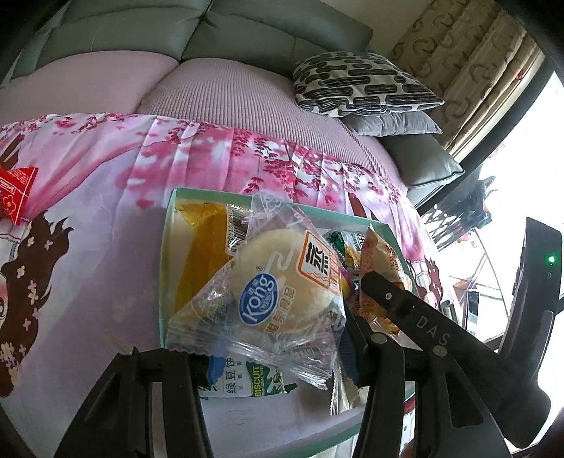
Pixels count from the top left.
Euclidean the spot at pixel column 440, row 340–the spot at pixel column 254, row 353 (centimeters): 8.3
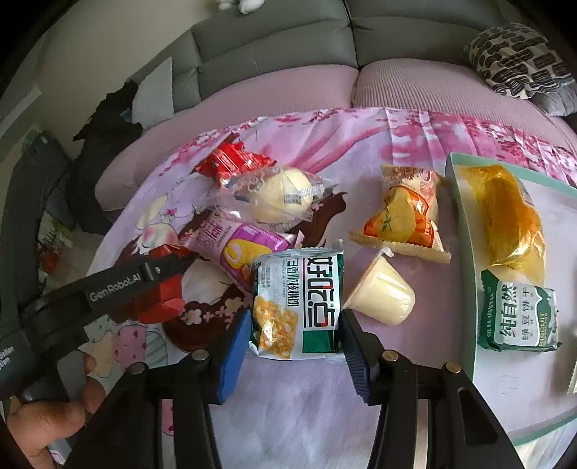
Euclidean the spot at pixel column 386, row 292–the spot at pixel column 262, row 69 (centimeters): 99.3
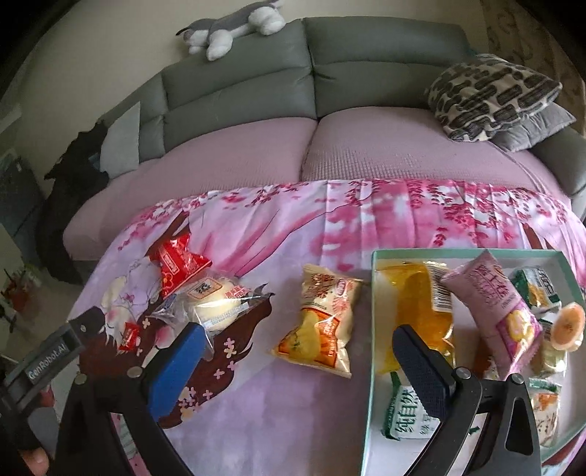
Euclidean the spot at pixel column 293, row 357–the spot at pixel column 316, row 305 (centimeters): 4.4
